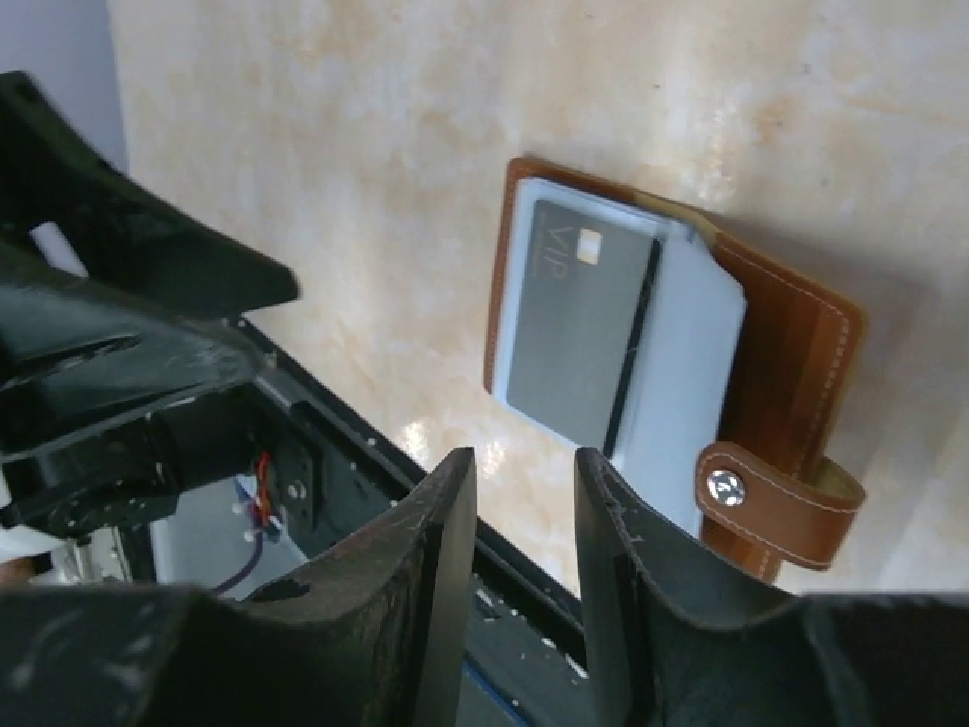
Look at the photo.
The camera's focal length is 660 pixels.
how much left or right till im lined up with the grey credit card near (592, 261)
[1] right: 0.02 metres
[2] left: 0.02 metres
1
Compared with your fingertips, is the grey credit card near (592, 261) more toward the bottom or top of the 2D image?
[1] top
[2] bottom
1
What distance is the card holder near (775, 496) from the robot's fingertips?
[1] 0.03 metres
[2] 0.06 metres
2
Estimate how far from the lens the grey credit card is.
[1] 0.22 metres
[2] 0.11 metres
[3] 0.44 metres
1
